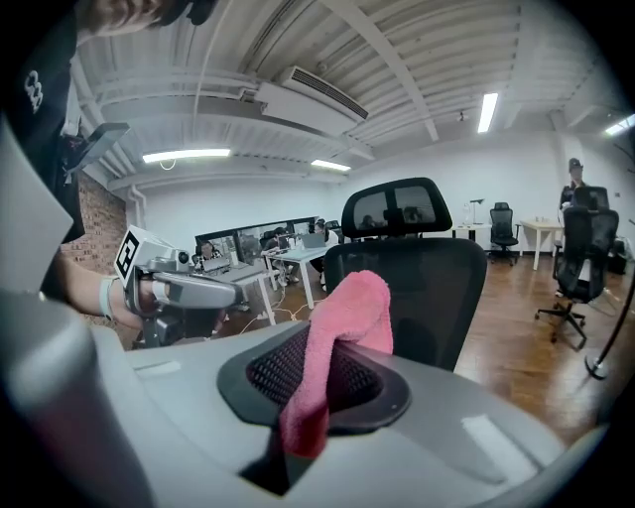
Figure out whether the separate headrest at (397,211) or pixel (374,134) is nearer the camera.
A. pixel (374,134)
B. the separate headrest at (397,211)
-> B.
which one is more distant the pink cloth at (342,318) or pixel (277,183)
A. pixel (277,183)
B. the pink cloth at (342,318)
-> A.
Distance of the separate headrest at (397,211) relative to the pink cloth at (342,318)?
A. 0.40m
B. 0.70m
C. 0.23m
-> A.
